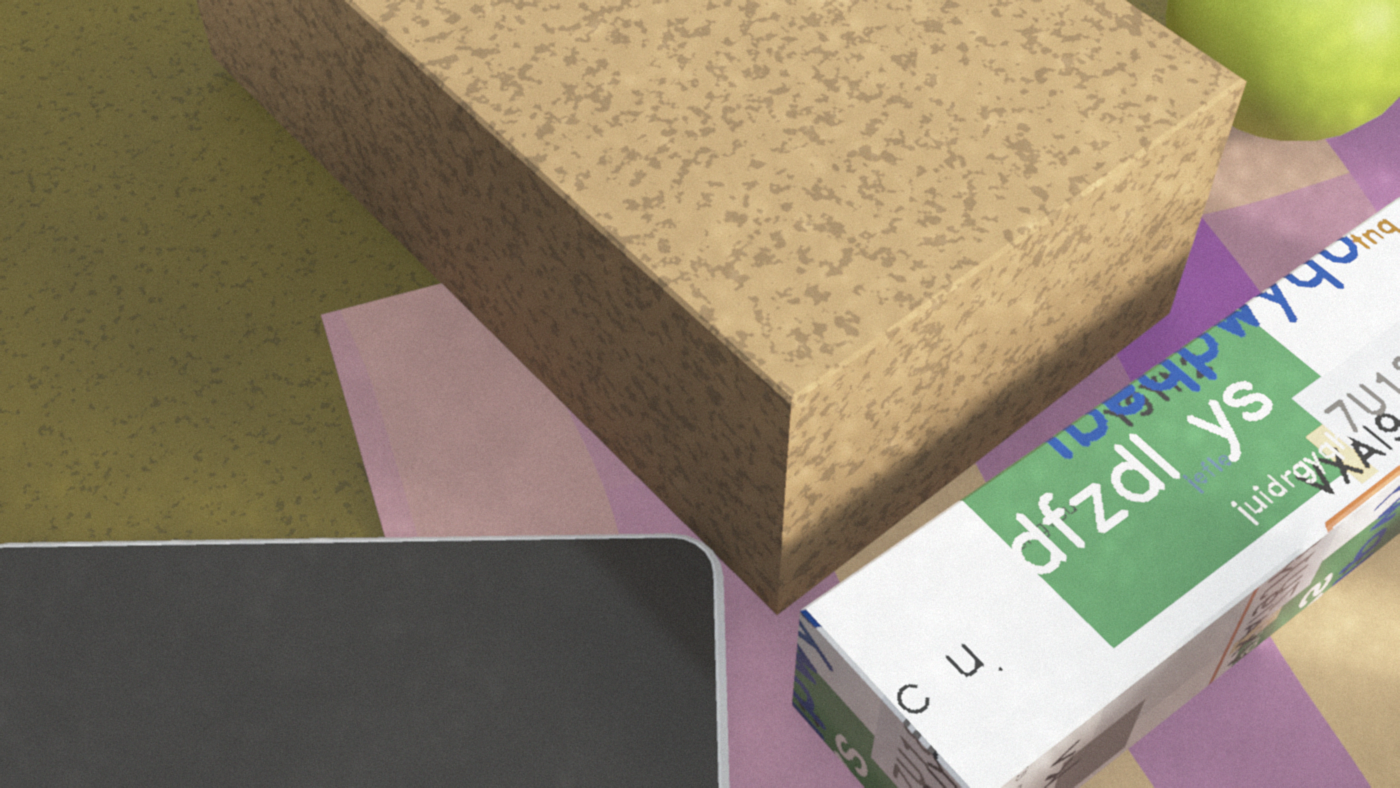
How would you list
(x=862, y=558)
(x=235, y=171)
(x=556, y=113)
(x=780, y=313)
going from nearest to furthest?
(x=780, y=313) < (x=556, y=113) < (x=862, y=558) < (x=235, y=171)

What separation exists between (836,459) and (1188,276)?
0.422 feet

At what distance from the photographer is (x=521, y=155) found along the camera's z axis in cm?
34.0

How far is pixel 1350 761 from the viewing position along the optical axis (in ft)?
1.13

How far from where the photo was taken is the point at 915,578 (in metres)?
0.33

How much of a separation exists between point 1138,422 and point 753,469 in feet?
0.25

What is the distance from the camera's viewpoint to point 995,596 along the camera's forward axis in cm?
32.3

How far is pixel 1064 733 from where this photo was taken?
1.007 feet

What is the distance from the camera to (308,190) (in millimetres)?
439

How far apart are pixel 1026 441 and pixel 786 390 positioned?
0.333 feet

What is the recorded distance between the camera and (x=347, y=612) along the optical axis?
0.36 m

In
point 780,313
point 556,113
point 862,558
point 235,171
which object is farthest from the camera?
point 235,171

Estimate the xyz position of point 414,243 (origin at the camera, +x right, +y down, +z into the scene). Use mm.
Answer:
(-66, -35, 416)

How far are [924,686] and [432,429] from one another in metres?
0.13

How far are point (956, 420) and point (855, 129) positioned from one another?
6.3cm

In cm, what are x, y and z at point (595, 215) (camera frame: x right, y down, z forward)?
(-1.9, -3.3, 33.1)

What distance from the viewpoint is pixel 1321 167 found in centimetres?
43.9

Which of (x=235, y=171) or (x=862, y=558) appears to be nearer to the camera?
(x=862, y=558)

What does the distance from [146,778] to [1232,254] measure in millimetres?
266

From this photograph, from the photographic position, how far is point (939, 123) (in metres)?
0.34

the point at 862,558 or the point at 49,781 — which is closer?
the point at 49,781

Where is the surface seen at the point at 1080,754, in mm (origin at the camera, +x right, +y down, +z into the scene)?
(69, 65, 323)
